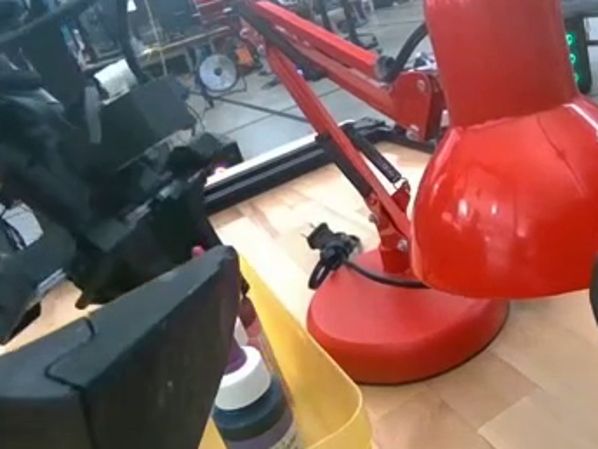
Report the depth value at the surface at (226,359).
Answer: about 103 mm
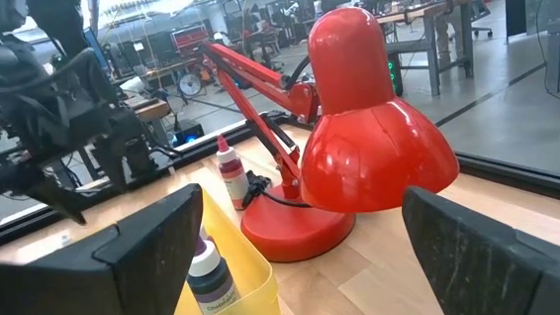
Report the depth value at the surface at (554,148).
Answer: about 1841 mm
